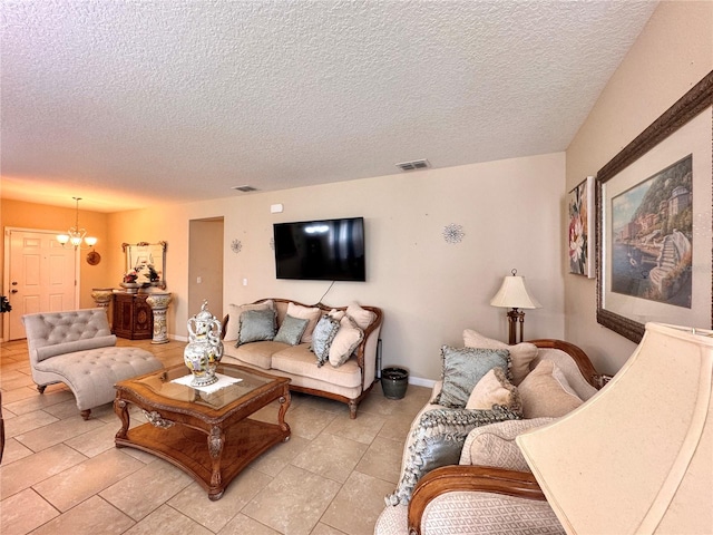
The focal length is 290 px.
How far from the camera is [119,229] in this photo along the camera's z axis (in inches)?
246

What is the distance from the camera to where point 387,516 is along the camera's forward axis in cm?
116

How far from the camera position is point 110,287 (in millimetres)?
6480

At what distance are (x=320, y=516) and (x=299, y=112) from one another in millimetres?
2620

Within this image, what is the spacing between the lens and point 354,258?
362 centimetres

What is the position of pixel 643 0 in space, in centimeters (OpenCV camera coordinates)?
(121, -113, 121)

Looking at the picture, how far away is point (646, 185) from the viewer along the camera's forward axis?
1.28 meters

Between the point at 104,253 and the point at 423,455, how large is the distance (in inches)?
314

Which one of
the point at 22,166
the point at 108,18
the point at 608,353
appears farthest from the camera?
the point at 22,166

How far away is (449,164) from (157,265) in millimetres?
5643

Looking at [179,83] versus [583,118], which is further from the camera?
[583,118]

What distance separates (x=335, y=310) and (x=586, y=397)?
251 cm

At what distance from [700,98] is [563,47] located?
2.60 ft

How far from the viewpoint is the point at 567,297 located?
8.94 ft

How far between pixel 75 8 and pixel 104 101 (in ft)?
2.92

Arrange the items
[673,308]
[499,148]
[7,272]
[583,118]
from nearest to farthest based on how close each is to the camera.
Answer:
[673,308], [583,118], [499,148], [7,272]

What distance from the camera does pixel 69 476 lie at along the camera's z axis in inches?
74.5

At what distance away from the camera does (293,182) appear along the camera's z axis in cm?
390

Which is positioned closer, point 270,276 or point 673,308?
point 673,308

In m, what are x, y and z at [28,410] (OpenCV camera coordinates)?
(-3.10, 1.35, 2.71)

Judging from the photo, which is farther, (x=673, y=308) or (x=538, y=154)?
(x=538, y=154)

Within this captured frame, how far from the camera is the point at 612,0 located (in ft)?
4.01

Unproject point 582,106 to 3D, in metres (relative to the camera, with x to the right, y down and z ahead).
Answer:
(1.58, -1.13, 2.02)
